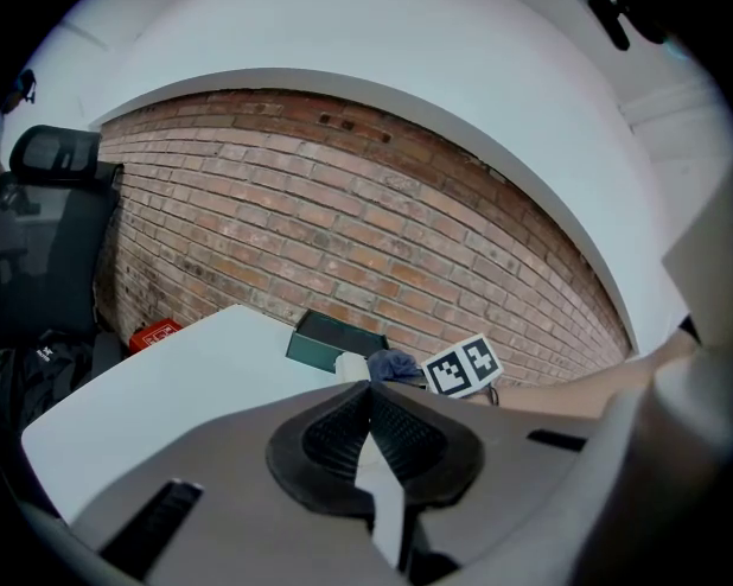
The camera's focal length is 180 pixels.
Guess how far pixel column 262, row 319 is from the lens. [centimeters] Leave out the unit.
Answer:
50.2
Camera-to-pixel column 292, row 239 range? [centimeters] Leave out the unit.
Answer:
48.8
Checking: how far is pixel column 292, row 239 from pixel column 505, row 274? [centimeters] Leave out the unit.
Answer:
69.8
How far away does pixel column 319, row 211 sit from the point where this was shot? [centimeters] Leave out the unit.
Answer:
47.5
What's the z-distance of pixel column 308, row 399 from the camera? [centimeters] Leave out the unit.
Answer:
8.1
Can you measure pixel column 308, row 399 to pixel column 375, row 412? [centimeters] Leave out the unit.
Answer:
4.1
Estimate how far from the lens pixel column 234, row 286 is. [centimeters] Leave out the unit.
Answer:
51.4
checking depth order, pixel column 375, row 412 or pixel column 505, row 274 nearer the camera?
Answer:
pixel column 375, row 412
